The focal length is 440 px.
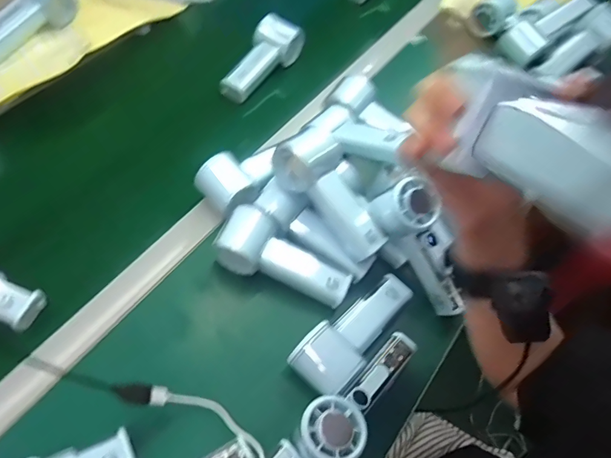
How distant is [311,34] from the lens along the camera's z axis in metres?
1.137

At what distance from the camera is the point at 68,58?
577 millimetres

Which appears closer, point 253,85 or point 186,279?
point 186,279

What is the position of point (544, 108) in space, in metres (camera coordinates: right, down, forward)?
(0.113, -0.056, 0.223)

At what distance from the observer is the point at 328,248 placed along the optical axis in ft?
1.670

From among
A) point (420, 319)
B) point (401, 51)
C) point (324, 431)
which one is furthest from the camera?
point (401, 51)

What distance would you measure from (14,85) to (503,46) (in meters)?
0.749

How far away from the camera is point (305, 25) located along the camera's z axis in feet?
3.724

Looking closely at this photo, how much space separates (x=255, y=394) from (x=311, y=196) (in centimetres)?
22.0

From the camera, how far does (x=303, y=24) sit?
1.136 metres

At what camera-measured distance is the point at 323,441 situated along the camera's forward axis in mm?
367

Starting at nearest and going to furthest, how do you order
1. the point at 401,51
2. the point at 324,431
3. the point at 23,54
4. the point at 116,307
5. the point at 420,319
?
the point at 324,431, the point at 116,307, the point at 420,319, the point at 23,54, the point at 401,51

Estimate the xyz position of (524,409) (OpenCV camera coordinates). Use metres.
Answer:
(0.193, 0.161, 0.396)

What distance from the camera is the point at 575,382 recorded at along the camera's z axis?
37.2cm

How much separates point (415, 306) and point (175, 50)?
577 mm

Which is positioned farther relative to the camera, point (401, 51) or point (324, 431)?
point (401, 51)

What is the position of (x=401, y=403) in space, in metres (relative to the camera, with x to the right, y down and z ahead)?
(0.100, 0.184, 0.464)

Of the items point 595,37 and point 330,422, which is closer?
point 330,422

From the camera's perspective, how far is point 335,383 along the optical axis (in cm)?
41.5

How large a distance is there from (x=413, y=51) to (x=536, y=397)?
0.679m

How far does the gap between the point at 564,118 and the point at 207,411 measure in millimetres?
364

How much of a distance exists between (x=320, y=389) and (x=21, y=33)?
1.875 feet

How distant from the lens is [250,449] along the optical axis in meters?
0.373
